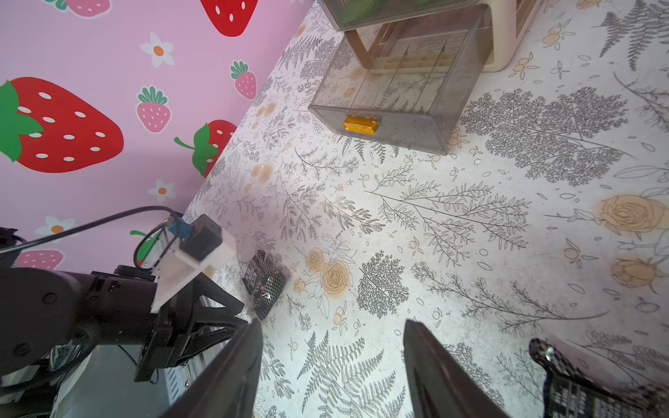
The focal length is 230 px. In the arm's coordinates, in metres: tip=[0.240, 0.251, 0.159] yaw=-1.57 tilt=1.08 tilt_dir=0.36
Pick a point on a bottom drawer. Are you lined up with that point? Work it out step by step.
Bottom drawer: at (405, 128)
Spot straight below the gripper: (427, 343)
Offset right in the image ≈ 0.024 m (as if seen from straight overhead; perspective puts the point's pixel left of the landing spot)
Offset up in the image ≈ 0.189 m
Image right, in the arm's axes = (cos(yaw), sin(yaw)) = (cos(-1.57), sin(-1.57)) = (0.001, -1.000)
Image up, in the arm's axes = (-sin(yaw), cos(yaw)) = (1.000, 0.001)
Move = offset right * image right + offset up * image up = 0.024 * (0.001, -1.000) + 0.189 * (1.000, 0.001) = (0.189, -0.024) m
New position = tip + move = (0.240, 0.251) + (0.189, -0.024) = (0.429, 0.227) m
Distance to move = sqrt(0.189^2 + (-0.024)^2) = 0.191 m
Lined up (within 0.02 m)? 0.191 >= 0.02, so no
